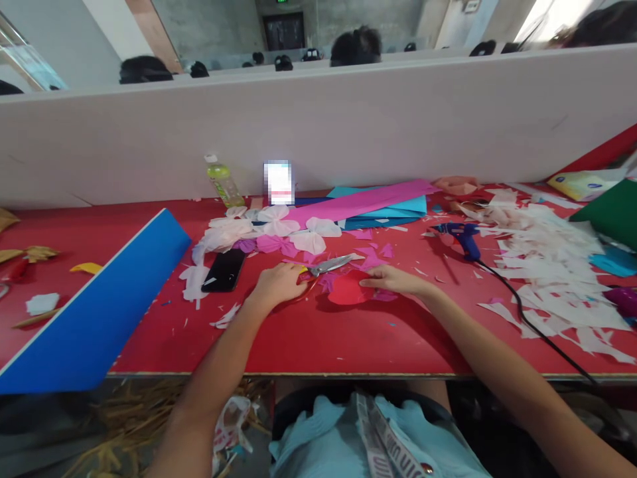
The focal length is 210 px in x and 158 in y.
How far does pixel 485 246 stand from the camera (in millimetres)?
522

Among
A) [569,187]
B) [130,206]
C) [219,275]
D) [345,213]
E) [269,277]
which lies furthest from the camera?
[130,206]

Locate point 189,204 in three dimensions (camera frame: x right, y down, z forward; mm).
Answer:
(-467, -166, 729)

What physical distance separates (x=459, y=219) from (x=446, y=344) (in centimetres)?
43.7

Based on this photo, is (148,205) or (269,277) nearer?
(269,277)

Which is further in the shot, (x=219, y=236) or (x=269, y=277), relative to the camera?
(x=219, y=236)

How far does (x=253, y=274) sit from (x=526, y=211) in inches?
27.29

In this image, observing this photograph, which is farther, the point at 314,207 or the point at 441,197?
the point at 441,197

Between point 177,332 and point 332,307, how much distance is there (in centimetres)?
29.6

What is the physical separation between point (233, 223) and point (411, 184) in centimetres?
56.8

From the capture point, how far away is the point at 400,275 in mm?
362

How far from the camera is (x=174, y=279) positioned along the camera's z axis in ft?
1.504

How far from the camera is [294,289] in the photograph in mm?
375

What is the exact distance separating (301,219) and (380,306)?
341 mm

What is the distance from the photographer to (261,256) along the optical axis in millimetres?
504

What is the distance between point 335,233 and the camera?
556mm

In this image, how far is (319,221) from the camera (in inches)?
22.64

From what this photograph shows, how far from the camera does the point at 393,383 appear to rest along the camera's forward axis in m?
0.428

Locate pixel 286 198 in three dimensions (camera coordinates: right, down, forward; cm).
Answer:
(-10.3, -16.9, 65.0)

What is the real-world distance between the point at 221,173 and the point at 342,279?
1.640 ft

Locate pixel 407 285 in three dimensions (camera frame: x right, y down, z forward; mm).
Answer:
(143, 100, 343)

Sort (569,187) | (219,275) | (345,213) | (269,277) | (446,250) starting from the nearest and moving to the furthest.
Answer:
(269,277)
(219,275)
(446,250)
(345,213)
(569,187)

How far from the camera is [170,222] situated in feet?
1.521
